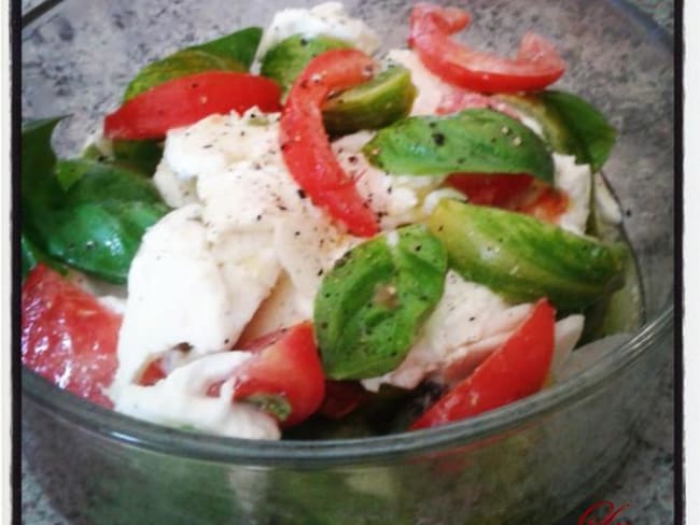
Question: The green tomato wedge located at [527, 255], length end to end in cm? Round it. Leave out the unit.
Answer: 5

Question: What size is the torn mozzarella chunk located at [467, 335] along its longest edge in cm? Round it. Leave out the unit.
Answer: 6

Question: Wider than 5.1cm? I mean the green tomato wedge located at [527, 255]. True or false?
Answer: false

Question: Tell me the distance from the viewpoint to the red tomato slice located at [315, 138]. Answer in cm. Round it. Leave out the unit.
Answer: 42

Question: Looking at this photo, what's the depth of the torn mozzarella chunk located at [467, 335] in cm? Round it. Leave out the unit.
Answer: 39

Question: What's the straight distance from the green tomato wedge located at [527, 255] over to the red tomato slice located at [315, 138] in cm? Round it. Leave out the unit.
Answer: 7

